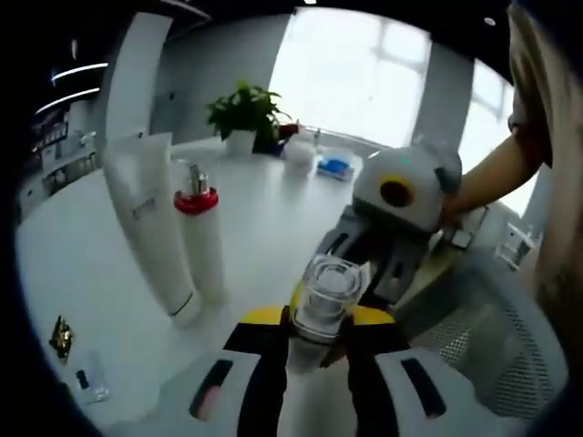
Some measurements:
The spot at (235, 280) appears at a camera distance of 23.6 centimeters.
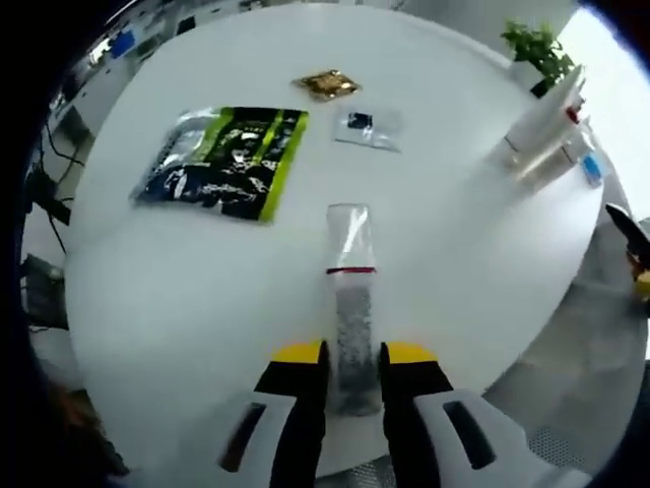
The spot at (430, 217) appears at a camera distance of 16.5 centimeters.
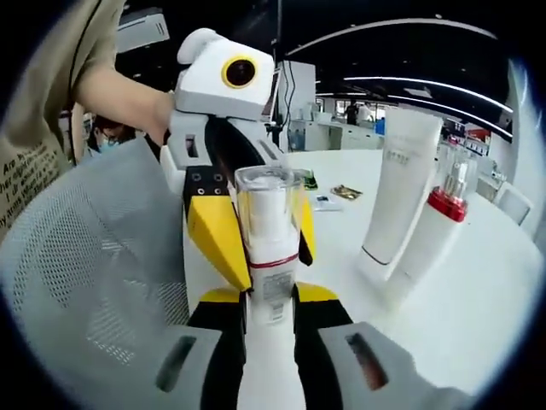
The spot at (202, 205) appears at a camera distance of 8.1 centimeters.
